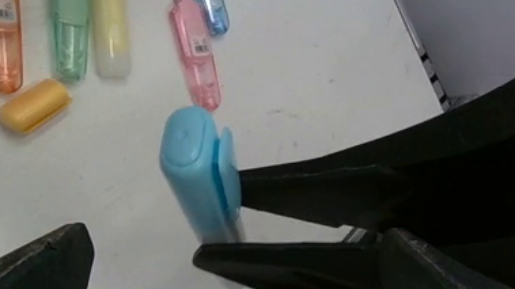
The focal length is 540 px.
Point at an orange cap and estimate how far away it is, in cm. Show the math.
Location: (36, 107)
Edges: (3, 126), (64, 86)
Span in pixels = sqrt((64 - 3)**2 + (126 - 86)**2) = 73 px
Physical span ~ 4.5 cm
Distance = focal length * physical span / span in pixels = 540 * 4.5 / 73 = 33.3 cm
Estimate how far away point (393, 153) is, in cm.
17.9
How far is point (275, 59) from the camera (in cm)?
48.2
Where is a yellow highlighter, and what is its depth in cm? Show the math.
Location: (109, 11)
Edges: (91, 7), (125, 5)
Span in pixels = sqrt((125 - 91)**2 + (7 - 5)**2) = 34 px
Physical span ~ 2.3 cm
Distance = focal length * physical span / span in pixels = 540 * 2.3 / 34 = 36.5 cm
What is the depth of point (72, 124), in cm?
36.3
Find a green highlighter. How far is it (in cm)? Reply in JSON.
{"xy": [69, 16], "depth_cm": 35.5}
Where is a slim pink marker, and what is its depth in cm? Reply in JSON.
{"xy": [196, 38], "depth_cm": 41.5}
